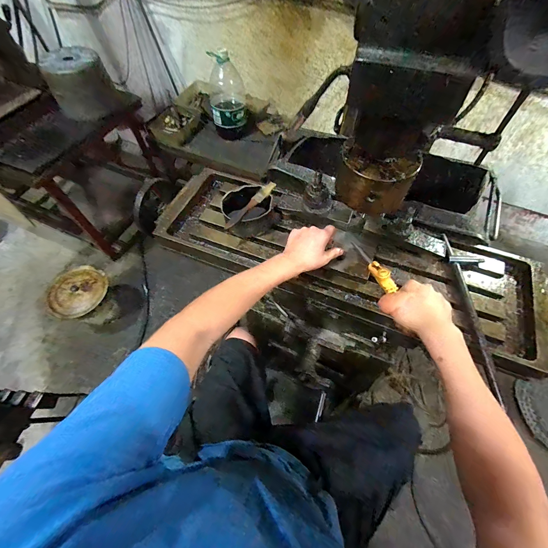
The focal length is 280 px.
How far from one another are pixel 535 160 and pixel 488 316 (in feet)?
4.450

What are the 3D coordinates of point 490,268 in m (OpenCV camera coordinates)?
(0.450, -0.011, 0.576)

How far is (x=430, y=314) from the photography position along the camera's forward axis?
14.90 inches

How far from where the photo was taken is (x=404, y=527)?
1185mm

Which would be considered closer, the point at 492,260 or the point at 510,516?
the point at 510,516

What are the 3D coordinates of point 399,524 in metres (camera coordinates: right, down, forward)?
(0.542, 1.083, 1.200)

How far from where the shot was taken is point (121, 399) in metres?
0.246

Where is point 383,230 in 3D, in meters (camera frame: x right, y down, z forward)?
(0.227, -0.089, 0.574)

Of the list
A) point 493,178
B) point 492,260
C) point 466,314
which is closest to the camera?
point 466,314

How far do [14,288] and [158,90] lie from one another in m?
1.520

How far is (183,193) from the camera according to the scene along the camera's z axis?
687 millimetres

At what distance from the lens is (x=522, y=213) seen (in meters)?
1.564

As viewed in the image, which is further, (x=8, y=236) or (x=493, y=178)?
(x=8, y=236)

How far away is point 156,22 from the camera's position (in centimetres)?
161.9

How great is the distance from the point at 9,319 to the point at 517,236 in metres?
2.832

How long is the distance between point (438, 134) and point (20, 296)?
204.7cm

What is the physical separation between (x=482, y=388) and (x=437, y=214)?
39.6 centimetres

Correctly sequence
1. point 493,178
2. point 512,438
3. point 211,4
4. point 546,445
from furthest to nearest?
point 211,4 → point 546,445 → point 493,178 → point 512,438

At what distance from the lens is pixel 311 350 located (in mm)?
670

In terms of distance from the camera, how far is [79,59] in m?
1.099

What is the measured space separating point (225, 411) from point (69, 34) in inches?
84.21

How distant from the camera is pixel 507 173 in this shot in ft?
4.750
